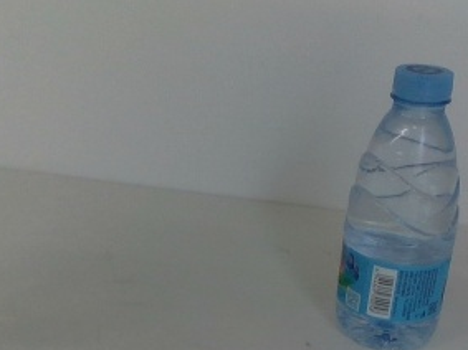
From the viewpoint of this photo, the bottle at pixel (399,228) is 42 centimeters away.
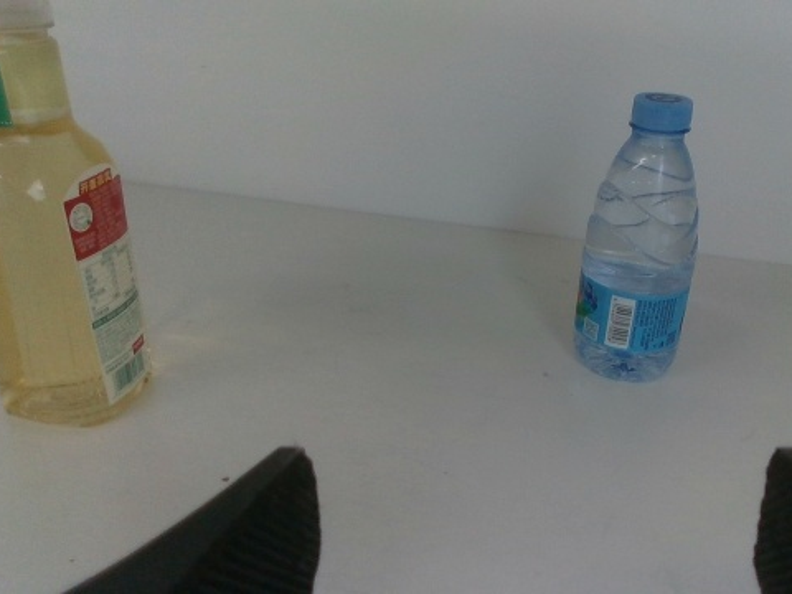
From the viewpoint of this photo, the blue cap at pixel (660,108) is 38 centimeters away.
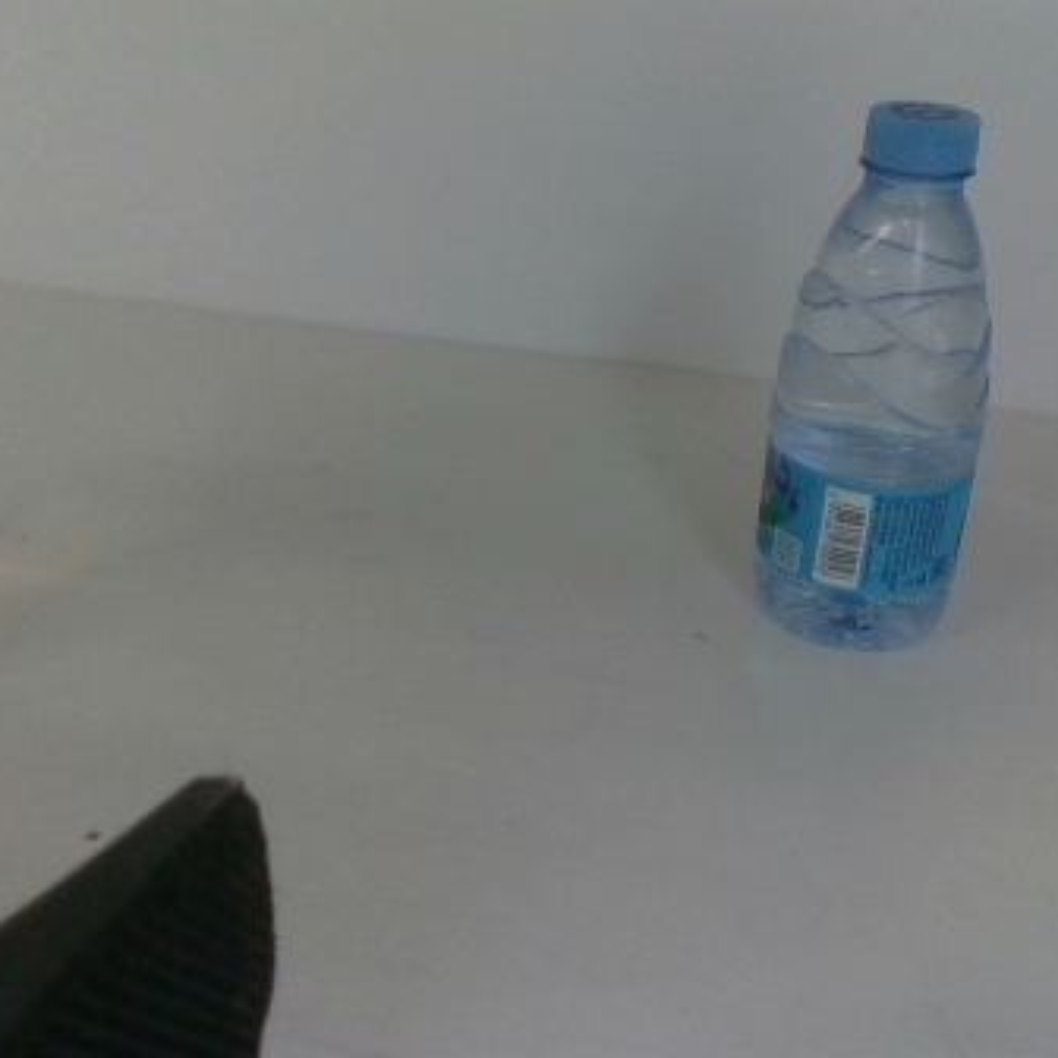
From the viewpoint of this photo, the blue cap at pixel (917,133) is 38 centimeters away.
